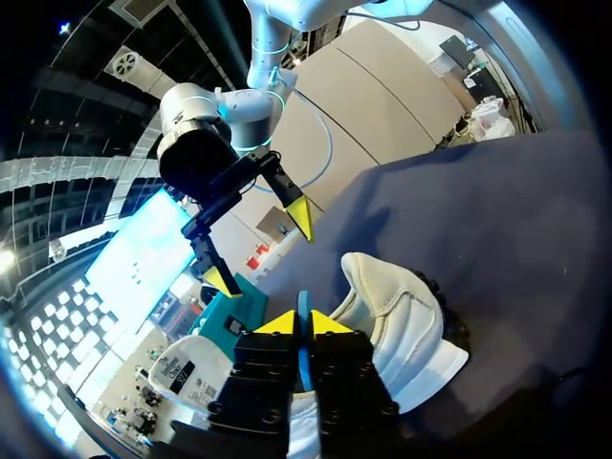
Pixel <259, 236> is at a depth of 233.2 cm.
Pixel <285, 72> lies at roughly 51.5 cm from the camera.
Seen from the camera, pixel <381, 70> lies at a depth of 164.1 cm.
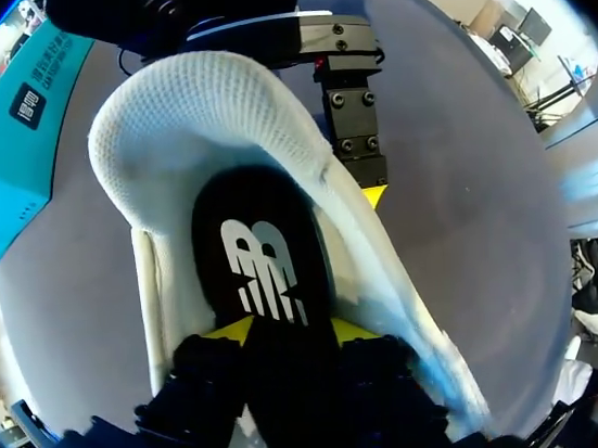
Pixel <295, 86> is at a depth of 16.2 cm.
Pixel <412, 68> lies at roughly 17.3 cm from the camera.
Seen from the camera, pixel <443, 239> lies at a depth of 14.7 cm.
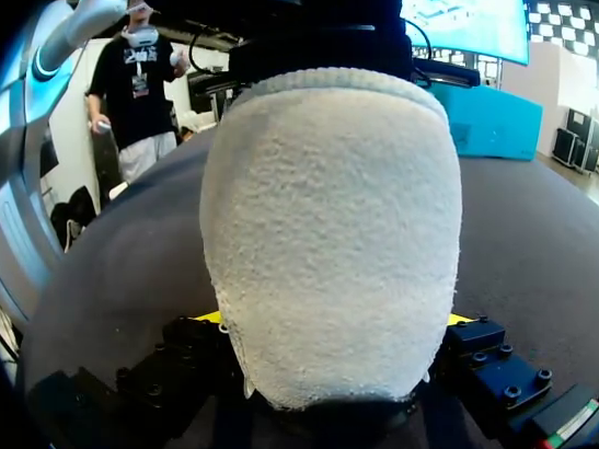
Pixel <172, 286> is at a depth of 16.4 cm.
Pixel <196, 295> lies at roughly 15.4 cm from the camera.
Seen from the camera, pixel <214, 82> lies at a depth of 9.5 cm.
